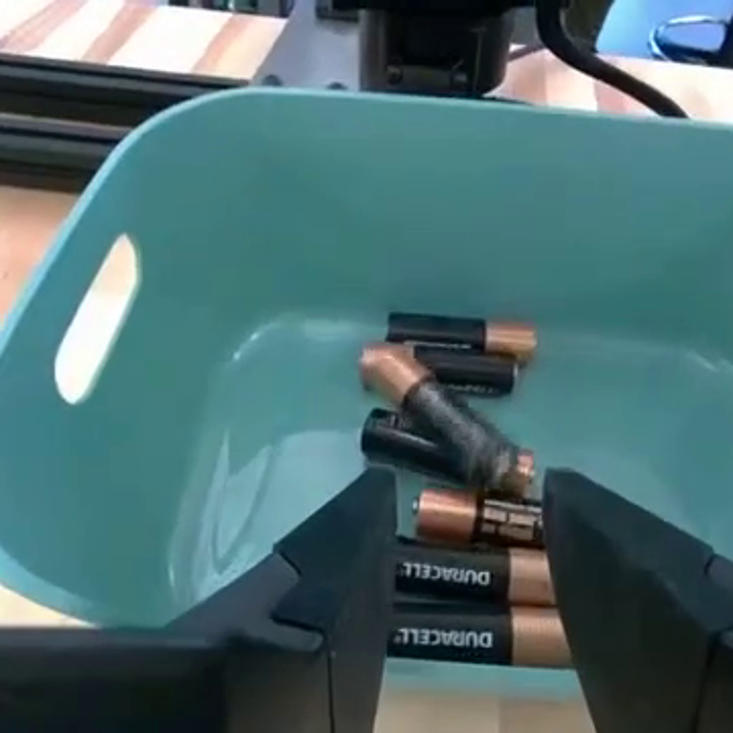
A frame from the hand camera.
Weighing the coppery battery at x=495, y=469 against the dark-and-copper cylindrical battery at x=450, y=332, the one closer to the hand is the coppery battery.
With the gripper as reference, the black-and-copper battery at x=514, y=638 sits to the right.
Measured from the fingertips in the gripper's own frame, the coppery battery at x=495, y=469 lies 1.3cm right, 2.9cm down and 6.1cm forward.
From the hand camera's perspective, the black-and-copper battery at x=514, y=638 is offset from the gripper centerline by 5.5cm down.
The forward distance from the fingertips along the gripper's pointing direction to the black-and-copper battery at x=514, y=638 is 2.6cm.
